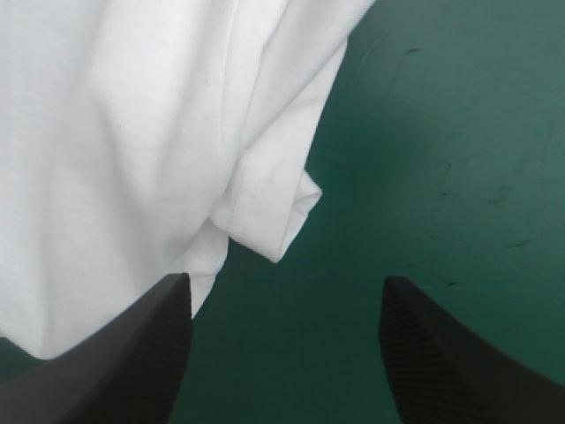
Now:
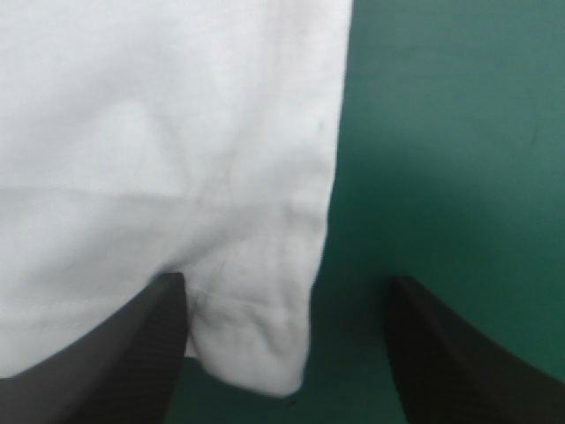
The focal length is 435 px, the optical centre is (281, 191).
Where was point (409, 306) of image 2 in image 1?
on the gripper
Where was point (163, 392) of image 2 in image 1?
on the gripper
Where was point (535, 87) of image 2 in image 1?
out of view
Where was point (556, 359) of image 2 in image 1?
out of view
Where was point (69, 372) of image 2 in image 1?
on the gripper
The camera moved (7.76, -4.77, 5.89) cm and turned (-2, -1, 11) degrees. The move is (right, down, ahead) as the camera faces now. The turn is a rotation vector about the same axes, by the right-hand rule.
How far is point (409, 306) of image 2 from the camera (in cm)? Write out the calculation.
Match in image 1: it moves with the camera, so can't triangulate
Depth ≈ 10.3 cm
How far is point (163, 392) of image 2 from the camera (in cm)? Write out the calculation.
Match in image 1: it moves with the camera, so can't triangulate
Depth ≈ 10.5 cm
